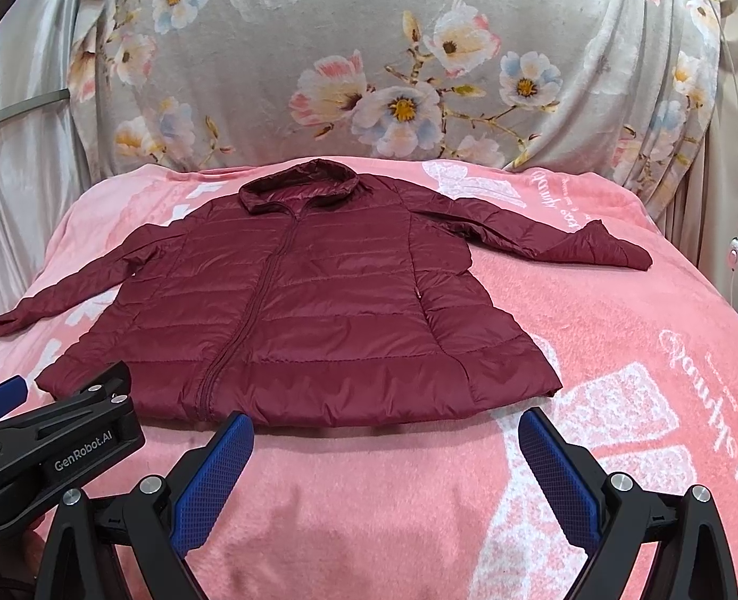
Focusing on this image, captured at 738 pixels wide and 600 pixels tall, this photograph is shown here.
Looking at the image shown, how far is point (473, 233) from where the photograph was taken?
1.537 ft

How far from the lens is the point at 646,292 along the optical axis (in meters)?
0.366

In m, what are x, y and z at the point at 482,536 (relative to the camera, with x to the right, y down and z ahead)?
(0.071, 0.149, 0.160)

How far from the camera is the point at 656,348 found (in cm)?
27.3

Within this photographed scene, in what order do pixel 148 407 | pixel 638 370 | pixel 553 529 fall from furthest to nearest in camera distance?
pixel 638 370 > pixel 148 407 > pixel 553 529

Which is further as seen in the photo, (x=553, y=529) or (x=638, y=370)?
(x=638, y=370)

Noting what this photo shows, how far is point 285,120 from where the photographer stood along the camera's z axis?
68.0 cm

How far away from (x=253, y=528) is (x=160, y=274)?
38.6 cm

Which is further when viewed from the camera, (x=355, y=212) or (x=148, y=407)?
(x=355, y=212)

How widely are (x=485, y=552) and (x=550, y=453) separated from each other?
0.440 feet

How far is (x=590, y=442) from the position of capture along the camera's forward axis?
20.0 cm

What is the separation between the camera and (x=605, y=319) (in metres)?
0.317

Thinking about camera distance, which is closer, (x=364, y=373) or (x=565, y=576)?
(x=565, y=576)

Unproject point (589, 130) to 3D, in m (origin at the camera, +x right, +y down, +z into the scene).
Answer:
(0.542, -0.442, 0.613)

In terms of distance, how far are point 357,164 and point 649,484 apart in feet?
2.570

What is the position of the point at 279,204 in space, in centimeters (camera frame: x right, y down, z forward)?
(-16.3, -17.4, 57.1)

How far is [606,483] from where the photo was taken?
57 millimetres

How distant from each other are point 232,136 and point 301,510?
814mm

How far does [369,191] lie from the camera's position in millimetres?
580

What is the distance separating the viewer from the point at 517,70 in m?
0.569

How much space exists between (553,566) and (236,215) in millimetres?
646

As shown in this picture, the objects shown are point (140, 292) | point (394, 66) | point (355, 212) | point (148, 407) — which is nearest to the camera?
point (148, 407)

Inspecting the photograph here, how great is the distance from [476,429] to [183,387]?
229 millimetres
